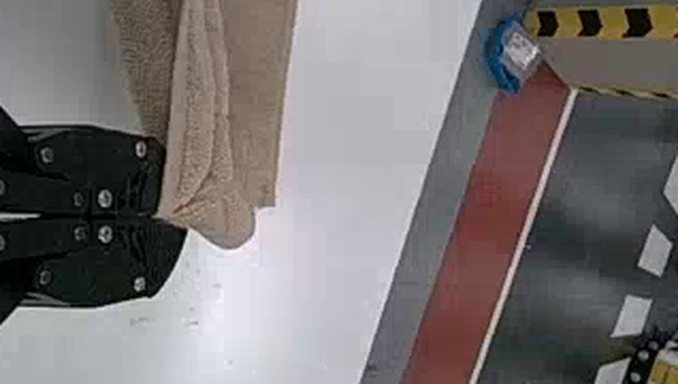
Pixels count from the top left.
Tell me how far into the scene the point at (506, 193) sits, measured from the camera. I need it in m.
2.599

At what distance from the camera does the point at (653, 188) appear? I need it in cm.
516.2

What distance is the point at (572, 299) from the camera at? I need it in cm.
400.2

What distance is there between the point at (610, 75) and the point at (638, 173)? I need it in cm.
263.2

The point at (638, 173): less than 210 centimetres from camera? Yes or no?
no

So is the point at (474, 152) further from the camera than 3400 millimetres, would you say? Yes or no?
no

